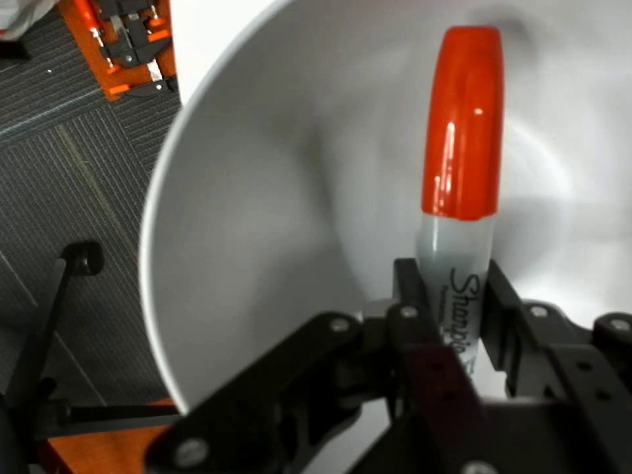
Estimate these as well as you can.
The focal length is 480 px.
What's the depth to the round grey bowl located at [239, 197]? 13.9 centimeters
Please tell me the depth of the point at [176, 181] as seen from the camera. 11.4 centimeters
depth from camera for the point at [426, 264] 14.0 centimeters
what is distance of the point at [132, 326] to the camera 107.6 centimeters
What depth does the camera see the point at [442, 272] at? 13.8 centimeters
